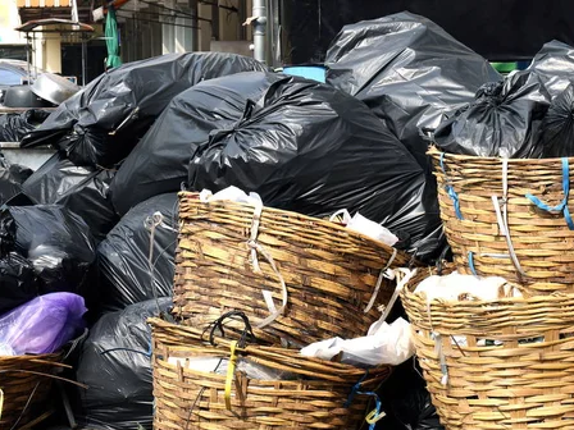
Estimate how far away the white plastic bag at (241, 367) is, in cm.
317.0
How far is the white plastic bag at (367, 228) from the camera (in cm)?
330.3
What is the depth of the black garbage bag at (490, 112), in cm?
314.1
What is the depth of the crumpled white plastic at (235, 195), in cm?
324.2
